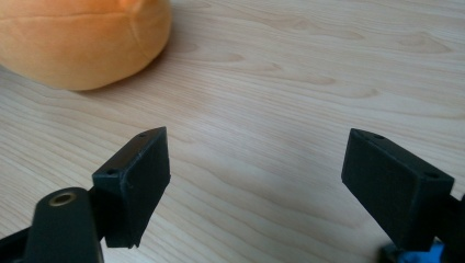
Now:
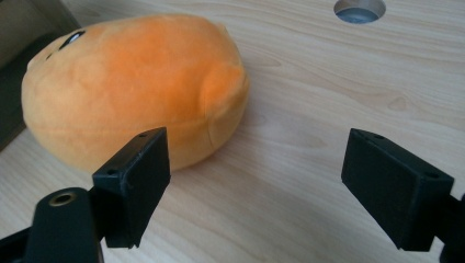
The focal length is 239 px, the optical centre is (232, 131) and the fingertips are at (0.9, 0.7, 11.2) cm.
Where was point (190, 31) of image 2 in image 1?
out of view
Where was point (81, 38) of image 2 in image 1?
out of view
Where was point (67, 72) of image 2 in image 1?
out of view
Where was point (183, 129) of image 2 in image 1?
[106, 19]
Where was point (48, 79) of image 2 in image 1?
out of view
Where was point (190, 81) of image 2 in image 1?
out of view
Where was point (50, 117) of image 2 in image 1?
out of view
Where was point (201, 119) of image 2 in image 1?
[121, 13]
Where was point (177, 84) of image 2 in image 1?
out of view
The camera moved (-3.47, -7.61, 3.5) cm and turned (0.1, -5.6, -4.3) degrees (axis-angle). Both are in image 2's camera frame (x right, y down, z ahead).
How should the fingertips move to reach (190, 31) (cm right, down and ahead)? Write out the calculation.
Same point in image 1: out of view, so can't triangulate
Estimated depth ≈ 13.1 cm
Right of the camera = (x − centre x) × depth / focal length = (190 − 232) × 13.1 / 239 = -2.3 cm
Down from the camera = (y − centre y) × depth / focal length = (31 − 131) × 13.1 / 239 = -5.5 cm
Offset = (right, down, depth) − fingertips = (-2.3, -5.5, 13.1) − (0.9, 0.7, 11.2) = (-3.2, -6.2, 1.9) cm
Between the fingers? no
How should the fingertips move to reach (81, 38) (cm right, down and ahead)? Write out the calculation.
Same point in image 1: out of view, so can't triangulate
Estimated depth ≈ 12.8 cm
Right of the camera = (x − centre x) × depth / focal length = (81 − 232) × 12.8 / 239 = -8.1 cm
Down from the camera = (y − centre y) × depth / focal length = (38 − 131) × 12.8 / 239 = -5.0 cm
Offset = (right, down, depth) − fingertips = (-8.1, -5.0, 12.8) − (0.9, 0.7, 11.2) = (-9.0, -5.7, 1.6) cm
Between the fingers? no
